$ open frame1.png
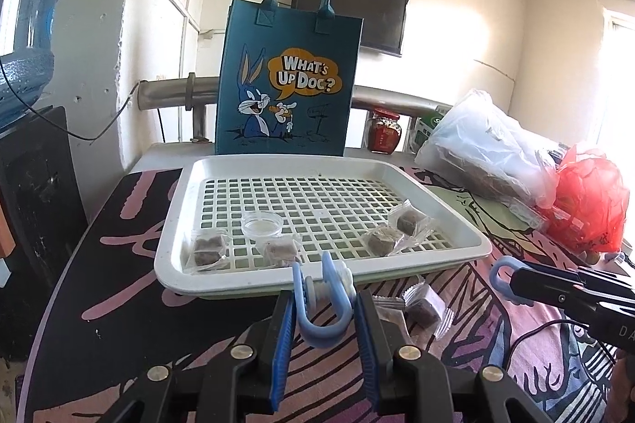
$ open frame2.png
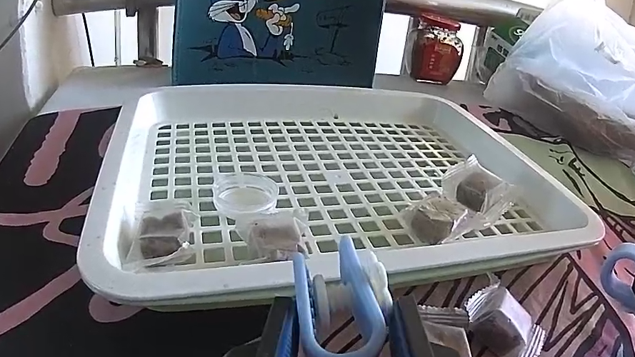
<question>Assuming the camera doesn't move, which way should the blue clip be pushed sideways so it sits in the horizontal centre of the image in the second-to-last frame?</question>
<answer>left</answer>
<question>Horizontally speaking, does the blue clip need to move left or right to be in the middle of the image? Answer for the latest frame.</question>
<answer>left</answer>
